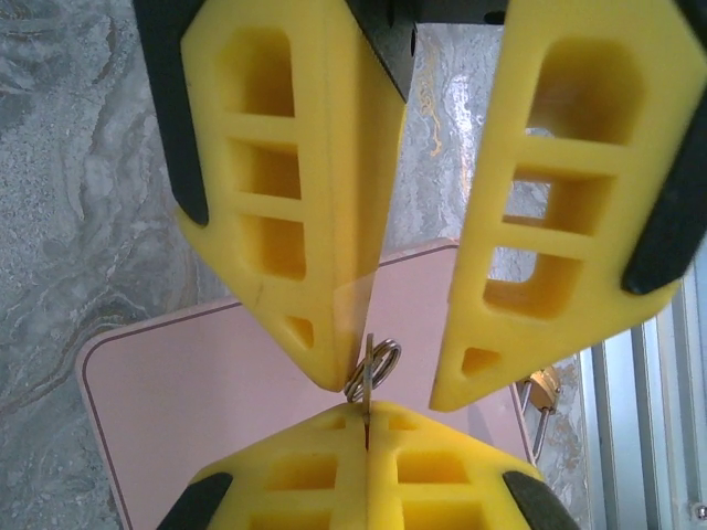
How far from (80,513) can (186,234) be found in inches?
11.14

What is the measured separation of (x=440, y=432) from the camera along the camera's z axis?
2.93 inches

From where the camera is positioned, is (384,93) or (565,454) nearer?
(384,93)

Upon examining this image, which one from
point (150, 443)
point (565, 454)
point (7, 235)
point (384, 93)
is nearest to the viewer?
point (384, 93)

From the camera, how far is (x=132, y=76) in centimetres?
25.4

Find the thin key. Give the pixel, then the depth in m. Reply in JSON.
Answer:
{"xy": [367, 370], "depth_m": 0.085}

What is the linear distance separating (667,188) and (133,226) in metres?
0.27

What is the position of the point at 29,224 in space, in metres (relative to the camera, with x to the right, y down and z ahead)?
(-0.193, -0.024, 0.251)

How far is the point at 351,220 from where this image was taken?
0.218ft

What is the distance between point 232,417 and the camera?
0.18m

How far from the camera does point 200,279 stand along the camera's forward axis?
10.30 inches

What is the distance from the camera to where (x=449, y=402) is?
0.224ft

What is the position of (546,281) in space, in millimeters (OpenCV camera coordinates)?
(28, 2, 65)

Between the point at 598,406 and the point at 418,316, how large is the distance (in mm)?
184

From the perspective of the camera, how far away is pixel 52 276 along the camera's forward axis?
0.830ft

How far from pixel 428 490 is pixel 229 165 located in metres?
0.05

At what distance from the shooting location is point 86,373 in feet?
0.57

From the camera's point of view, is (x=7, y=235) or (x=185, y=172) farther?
(x=7, y=235)
